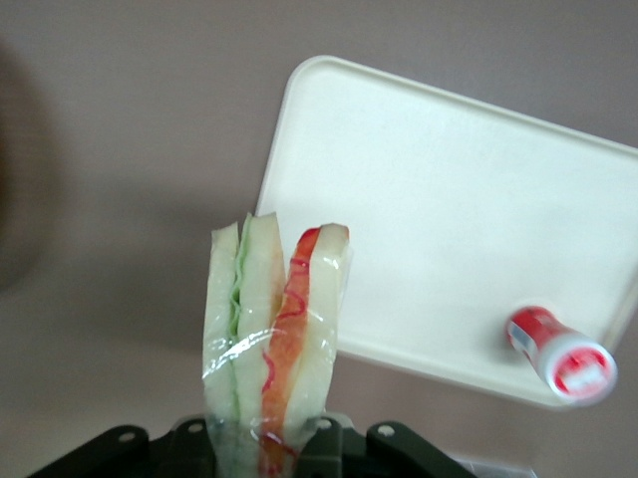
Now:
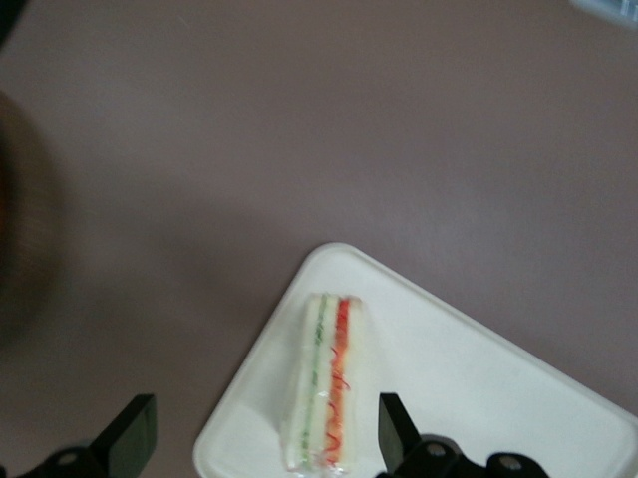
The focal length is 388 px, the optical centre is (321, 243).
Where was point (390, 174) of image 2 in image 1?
out of view
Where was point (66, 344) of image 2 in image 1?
[90, 243]
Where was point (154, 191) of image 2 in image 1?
[115, 67]
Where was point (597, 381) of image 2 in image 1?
[618, 137]
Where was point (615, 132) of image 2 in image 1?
out of view
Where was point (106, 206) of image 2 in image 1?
[75, 97]
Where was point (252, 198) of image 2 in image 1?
[214, 44]
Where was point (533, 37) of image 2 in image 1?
out of view
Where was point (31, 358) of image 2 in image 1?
[65, 265]
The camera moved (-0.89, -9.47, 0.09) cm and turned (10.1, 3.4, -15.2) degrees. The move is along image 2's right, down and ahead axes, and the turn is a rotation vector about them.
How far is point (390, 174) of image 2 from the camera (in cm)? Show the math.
Same point in image 1: out of view, so can't triangulate
Depth ≈ 36.0 cm
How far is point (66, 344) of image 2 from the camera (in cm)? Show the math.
Same point in image 1: (90, 243)
Lens distortion: small
With the camera's turn undone = (90, 243) rotated by (-10.1, -3.4, 15.2) degrees = (57, 246)
Parallax in y = 246 - 344 = -98 px
Pixels from centre = 246 - 243 = 3 px
Depth = (focal length · move down - pixels from centre · move ahead) / parallax = (388 · (-9.47) - 3 · 0.09) / (-98) = (-3674.36 - 0.27) / (-98) = -3674.63 / (-98) = 37.5 cm
